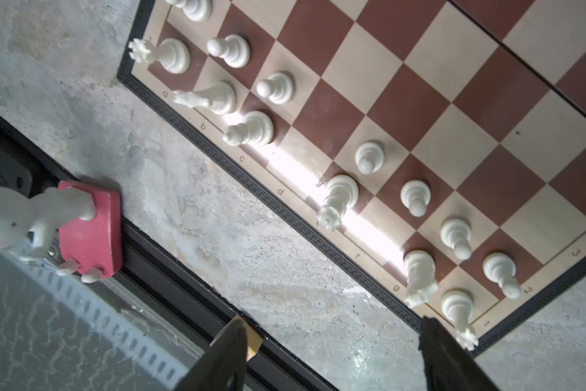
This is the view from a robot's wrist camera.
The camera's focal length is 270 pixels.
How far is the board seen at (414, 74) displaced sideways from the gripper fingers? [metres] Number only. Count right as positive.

+0.043

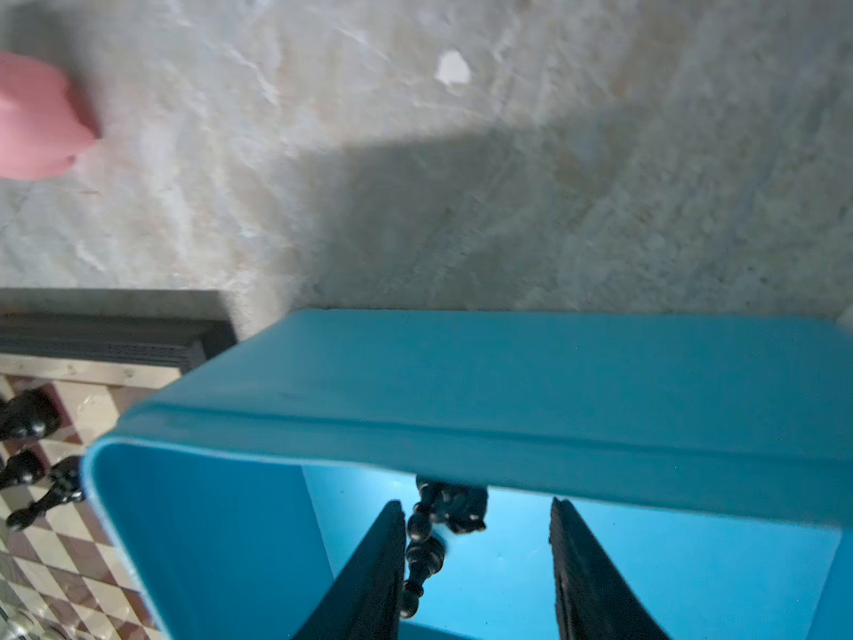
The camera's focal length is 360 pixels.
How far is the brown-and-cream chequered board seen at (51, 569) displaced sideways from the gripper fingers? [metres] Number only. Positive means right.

-0.250

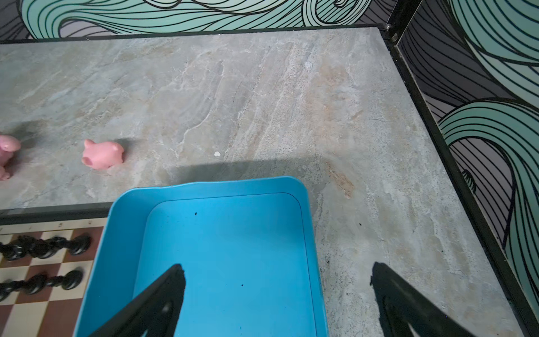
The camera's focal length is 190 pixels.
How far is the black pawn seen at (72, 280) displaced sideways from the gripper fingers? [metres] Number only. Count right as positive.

-0.197

